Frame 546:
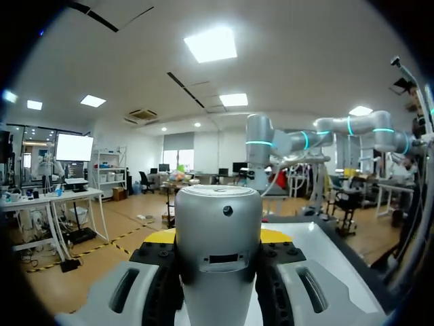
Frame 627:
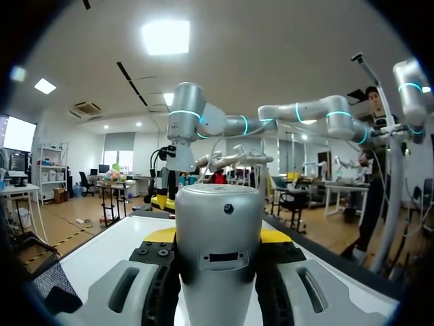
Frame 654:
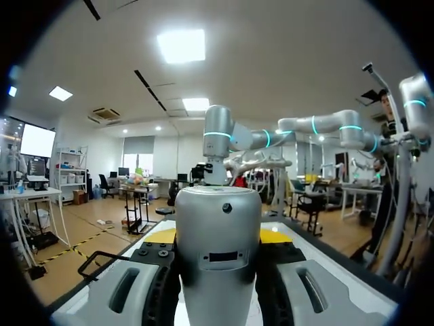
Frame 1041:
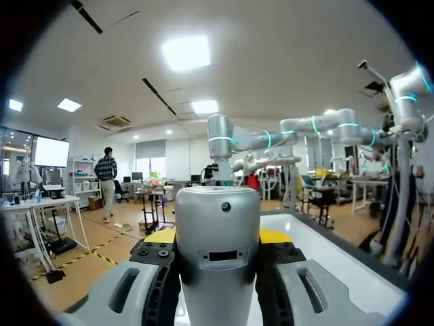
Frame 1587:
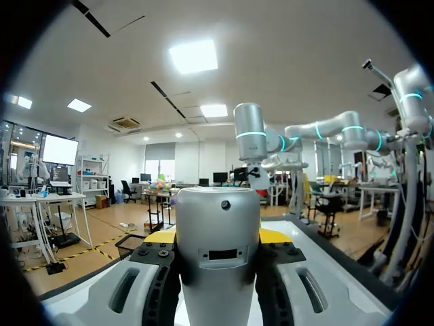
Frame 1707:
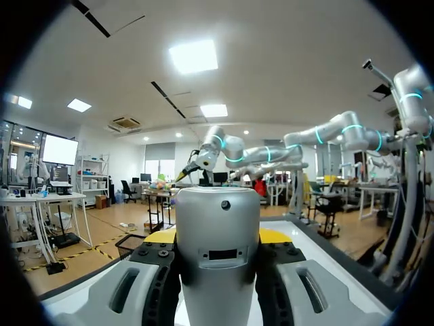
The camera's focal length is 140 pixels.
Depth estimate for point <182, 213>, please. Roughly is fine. 7 cm
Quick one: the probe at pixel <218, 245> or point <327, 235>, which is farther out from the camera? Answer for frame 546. Point <327, 235>
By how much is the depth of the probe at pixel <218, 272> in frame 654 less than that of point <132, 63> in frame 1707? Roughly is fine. 132 cm
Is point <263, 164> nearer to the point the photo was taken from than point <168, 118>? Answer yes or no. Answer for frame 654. Yes
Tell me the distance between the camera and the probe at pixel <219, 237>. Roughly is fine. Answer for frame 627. 7 cm
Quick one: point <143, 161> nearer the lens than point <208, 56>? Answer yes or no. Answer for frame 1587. No
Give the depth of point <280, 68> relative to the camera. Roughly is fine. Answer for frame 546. 179 cm
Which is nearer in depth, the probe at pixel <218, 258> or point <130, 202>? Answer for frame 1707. The probe at pixel <218, 258>
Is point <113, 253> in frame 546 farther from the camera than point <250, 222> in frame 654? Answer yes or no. Yes
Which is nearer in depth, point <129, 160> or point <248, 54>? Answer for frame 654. Point <248, 54>
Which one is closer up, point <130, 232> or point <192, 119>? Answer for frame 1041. Point <130, 232>
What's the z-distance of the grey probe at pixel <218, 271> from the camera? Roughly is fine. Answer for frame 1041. 6 cm
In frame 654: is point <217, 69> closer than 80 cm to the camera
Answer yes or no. No
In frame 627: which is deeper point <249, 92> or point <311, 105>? Point <249, 92>
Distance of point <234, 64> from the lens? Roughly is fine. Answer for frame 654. 180 cm
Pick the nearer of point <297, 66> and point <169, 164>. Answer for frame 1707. Point <297, 66>
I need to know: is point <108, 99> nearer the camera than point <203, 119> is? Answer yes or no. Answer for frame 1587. Yes
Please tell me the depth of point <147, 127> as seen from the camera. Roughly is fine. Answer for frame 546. 458 cm
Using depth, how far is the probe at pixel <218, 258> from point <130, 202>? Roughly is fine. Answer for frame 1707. 561 cm
